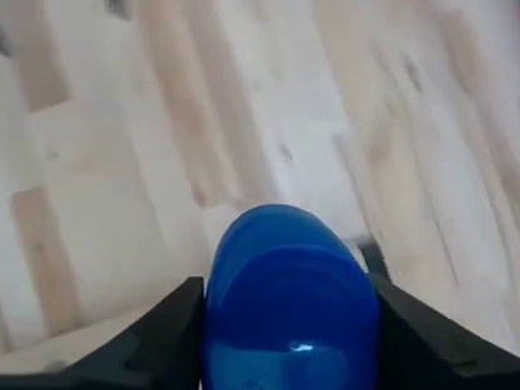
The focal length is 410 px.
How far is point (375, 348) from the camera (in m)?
0.085
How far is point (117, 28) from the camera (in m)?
0.411
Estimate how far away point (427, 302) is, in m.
0.408
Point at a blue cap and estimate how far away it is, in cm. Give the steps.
Position in the image: (289, 328)
Edges: (205, 326), (377, 326)
Size in the image = 377 − 205 = 172 px
Real size ≈ 3.6 cm
Depth = focal length × real size ÷ size in the image = 410 × 3.6 ÷ 172 = 8.6 cm
